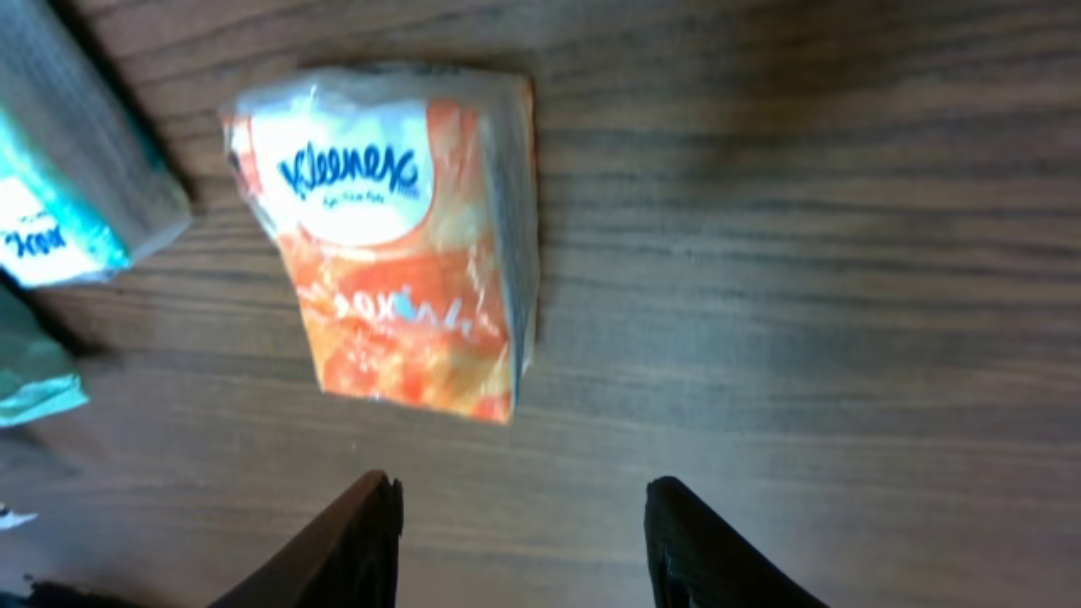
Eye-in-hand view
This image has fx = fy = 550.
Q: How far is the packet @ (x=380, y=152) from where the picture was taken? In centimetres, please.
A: 9.0 cm
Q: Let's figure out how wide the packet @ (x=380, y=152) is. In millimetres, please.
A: 51 mm
